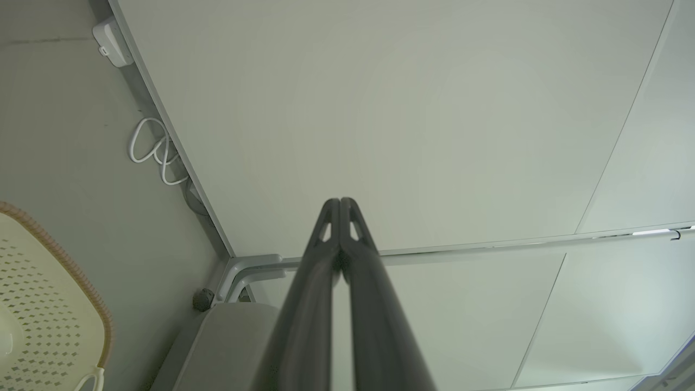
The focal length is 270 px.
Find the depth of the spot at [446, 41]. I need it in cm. 57.5 cm.
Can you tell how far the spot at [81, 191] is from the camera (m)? 0.502 m.
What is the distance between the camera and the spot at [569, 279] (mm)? 935 mm.
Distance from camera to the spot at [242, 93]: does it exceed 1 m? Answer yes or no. No.
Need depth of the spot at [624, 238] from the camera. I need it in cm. 83.4 cm.
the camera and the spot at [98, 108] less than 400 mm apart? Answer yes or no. No.
